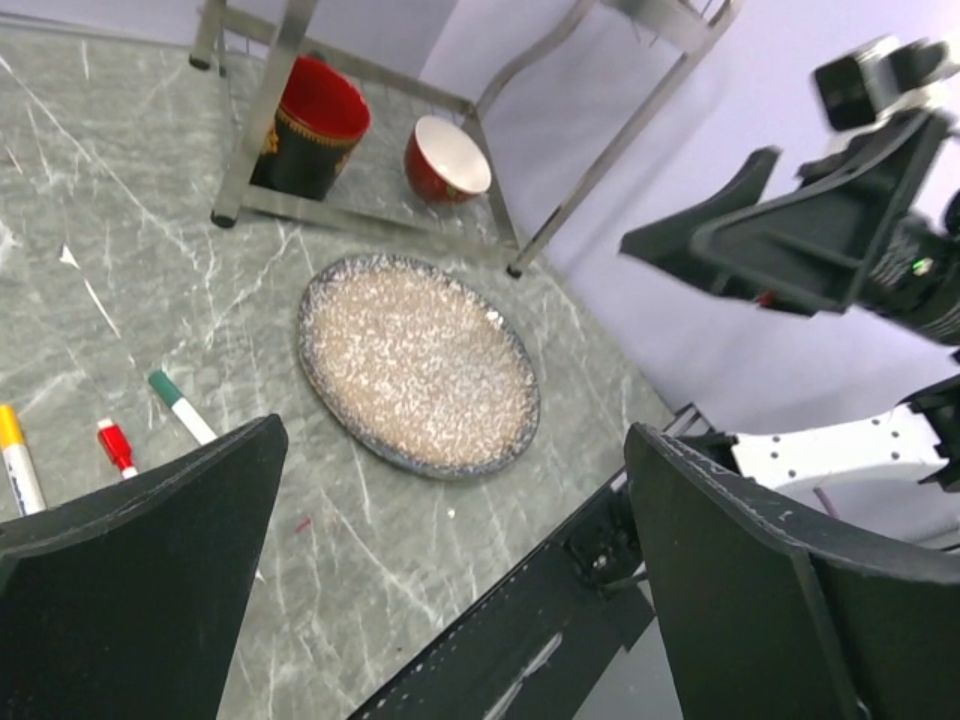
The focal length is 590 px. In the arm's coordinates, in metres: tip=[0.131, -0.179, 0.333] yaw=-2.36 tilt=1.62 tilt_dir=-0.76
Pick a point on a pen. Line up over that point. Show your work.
Pen: at (24, 501)
Where the gripper would land: (179, 696)
Offset right in the picture ≈ -0.124 m
Offset up in the picture ≈ 0.089 m
Picture right, in the arm's axes = (cos(yaw), sin(yaw)) = (cos(-2.36), sin(-2.36)) = (-0.710, -0.704)
Picture up, in the arm's axes = (-sin(yaw), cos(yaw)) = (0.704, -0.710)
Move = offset right × picture right + offset up × picture up = -0.124 × (-0.710, -0.704) + 0.089 × (0.704, -0.710) = (0.151, 0.024) m
Goal = tip + move = (0.131, -0.179) + (0.151, 0.024) = (0.282, -0.155) m
Distance to move = √(0.151² + 0.024²) = 0.153 m
Lined up to begin with (within 0.02 m)? 0.153 ≥ 0.02, so no
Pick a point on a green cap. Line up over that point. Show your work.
Green cap: at (161, 383)
Where the gripper would land: (179, 696)
Offset right in the picture ≈ -0.086 m
Offset up in the picture ≈ 0.205 m
Picture right, in the arm's axes = (cos(yaw), sin(yaw)) = (cos(-2.36), sin(-2.36)) = (-0.710, -0.704)
Picture up, in the arm's axes = (-sin(yaw), cos(yaw)) = (0.704, -0.710)
Move = offset right × picture right + offset up × picture up = -0.086 × (-0.710, -0.704) + 0.205 × (0.704, -0.710) = (0.205, -0.085) m
Goal = tip + move = (0.131, -0.179) + (0.205, -0.085) = (0.336, -0.264) m
Distance to move = √(0.205² + (-0.085)²) = 0.222 m
Lined up to begin with (within 0.02 m)? 0.222 ≥ 0.02, so no
